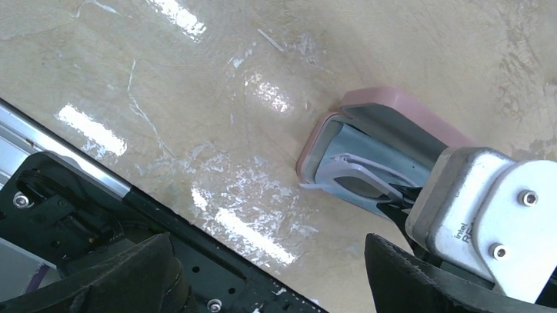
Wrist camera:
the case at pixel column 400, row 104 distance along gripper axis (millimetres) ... 105
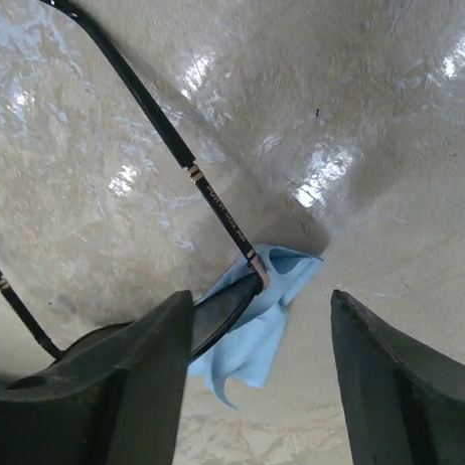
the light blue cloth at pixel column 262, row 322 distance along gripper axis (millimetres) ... 29
